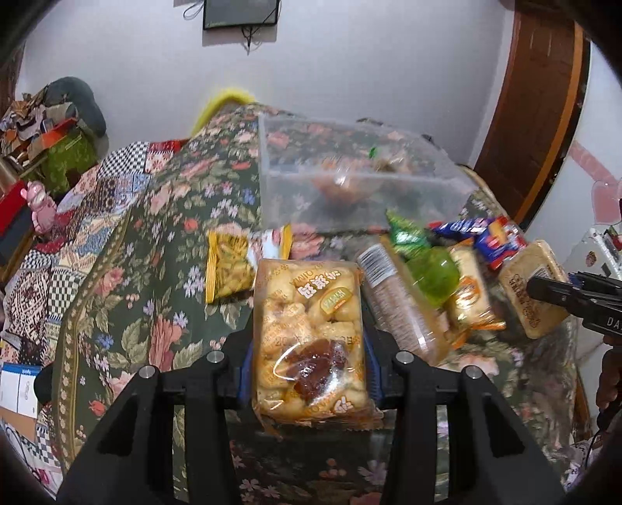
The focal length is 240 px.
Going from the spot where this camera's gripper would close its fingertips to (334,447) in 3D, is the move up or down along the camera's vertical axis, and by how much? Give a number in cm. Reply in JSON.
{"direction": "down", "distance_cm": 8.6}

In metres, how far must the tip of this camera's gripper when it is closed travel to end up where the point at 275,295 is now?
0.038

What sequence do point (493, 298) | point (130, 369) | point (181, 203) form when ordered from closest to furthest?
point (130, 369) < point (493, 298) < point (181, 203)

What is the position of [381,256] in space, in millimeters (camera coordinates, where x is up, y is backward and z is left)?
(-4, -185, -55)

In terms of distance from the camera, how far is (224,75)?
1025 mm

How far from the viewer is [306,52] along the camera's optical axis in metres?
1.030

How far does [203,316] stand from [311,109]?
1497mm

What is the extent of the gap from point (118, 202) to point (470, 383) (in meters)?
0.939

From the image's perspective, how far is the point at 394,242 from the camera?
0.214 m

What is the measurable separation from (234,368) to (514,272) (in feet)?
0.778

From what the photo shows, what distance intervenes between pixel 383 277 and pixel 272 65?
1427 millimetres

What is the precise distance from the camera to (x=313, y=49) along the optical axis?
3.363 ft

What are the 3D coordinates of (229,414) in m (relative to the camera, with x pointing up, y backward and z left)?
(-0.102, -0.117, 0.051)

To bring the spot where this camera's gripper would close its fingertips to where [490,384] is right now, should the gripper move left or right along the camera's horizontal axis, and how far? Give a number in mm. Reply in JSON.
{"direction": "right", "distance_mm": 60}

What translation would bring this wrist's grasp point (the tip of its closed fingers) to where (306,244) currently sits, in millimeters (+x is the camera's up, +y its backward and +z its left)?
(41, -104, 5)

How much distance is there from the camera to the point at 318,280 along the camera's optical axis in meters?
0.107

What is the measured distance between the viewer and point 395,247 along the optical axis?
210 millimetres

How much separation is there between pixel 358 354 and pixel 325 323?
1.9 cm

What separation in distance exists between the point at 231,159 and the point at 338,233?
0.724ft

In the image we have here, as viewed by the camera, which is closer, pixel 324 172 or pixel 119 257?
pixel 324 172

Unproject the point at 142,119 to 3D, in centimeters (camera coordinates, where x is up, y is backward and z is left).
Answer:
(81.2, -102.1, 104.6)

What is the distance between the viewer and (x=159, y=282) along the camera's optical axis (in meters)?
0.195

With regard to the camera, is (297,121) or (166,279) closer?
(166,279)

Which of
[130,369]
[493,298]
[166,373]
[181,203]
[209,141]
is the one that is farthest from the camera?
[209,141]

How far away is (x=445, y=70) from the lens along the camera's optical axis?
1.179 metres

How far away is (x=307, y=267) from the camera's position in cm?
11.0

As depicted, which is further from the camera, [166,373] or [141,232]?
[141,232]
